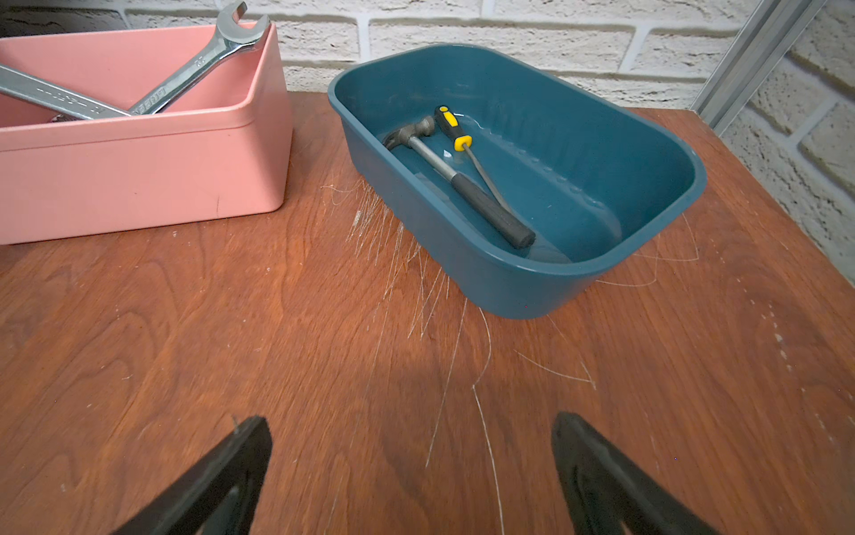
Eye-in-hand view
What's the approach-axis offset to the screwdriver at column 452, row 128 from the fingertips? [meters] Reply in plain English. Along the gripper's pointing direction, the screwdriver at column 452, row 128 lies ahead of the fingertips by 0.257m.
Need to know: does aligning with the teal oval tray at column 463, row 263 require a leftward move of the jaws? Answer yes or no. No.
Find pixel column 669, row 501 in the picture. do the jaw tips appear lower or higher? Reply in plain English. The jaw tips are higher in the picture.
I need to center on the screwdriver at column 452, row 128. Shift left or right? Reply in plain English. The lateral correction needed for the screwdriver at column 452, row 128 is to the right.
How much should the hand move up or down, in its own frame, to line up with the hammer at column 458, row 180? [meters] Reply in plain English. The up/down offset of the hammer at column 458, row 180 from the tool axis, in gripper coordinates, is 0.035m up.
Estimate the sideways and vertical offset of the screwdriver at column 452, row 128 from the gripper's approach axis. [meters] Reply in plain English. The in-plane displacement from the gripper axis to the screwdriver at column 452, row 128 amounts to 0.032m right and 0.068m up.
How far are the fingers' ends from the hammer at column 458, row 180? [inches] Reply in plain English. Measured at the fingertips, my distance to the hammer at column 458, row 180 is 7.6in.
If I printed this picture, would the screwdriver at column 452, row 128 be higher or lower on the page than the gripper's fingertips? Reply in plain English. In the picture, the screwdriver at column 452, row 128 appears higher than the gripper's fingertips.
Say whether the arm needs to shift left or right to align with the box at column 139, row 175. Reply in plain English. The box at column 139, row 175 is positioned to the gripper's left.
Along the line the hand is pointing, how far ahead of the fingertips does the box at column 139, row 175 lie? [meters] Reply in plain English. Moving straight along its axis, the tool tip reaches the level of the box at column 139, row 175 after 0.141m.
